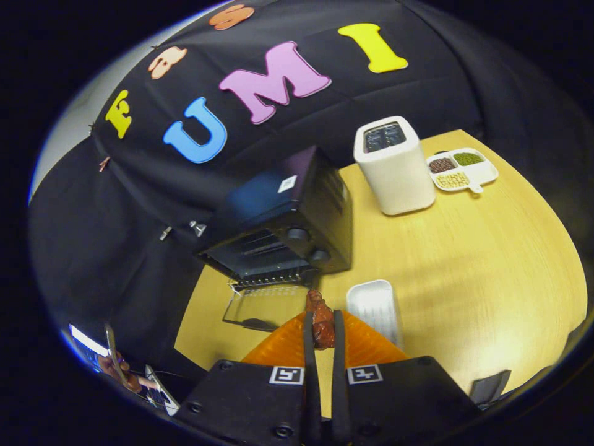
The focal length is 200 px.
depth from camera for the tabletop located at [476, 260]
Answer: About 209 mm.
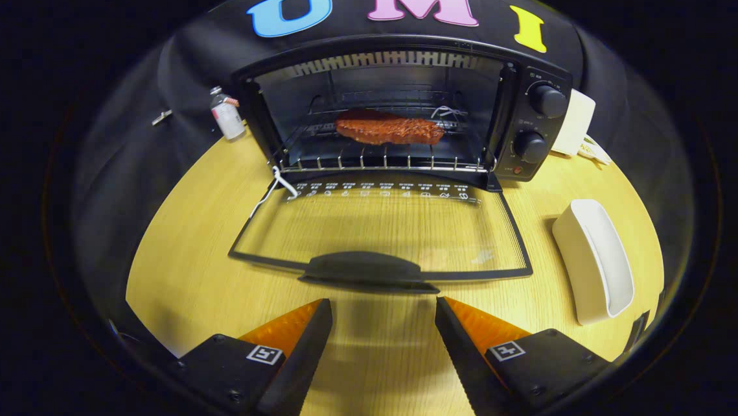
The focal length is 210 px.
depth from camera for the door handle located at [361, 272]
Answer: About 177 mm.
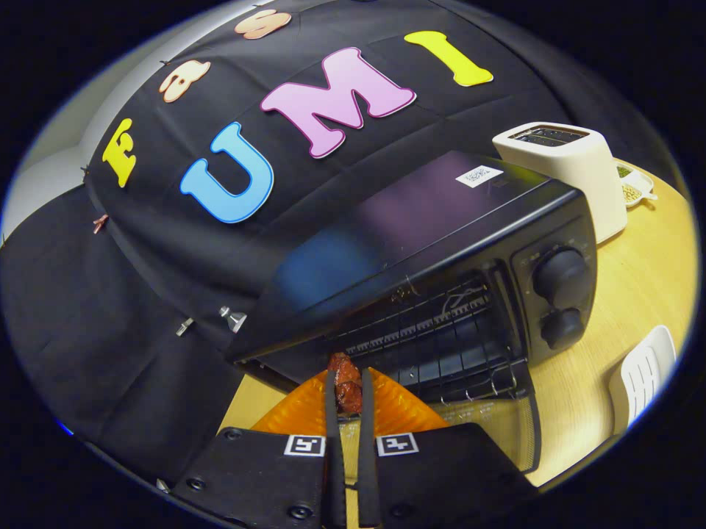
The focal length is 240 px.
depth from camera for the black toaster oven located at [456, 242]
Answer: About 113 mm.
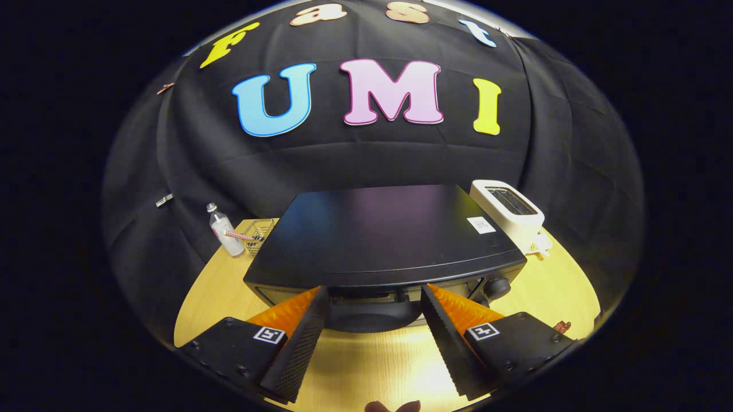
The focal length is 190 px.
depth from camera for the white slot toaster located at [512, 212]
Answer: About 301 mm.
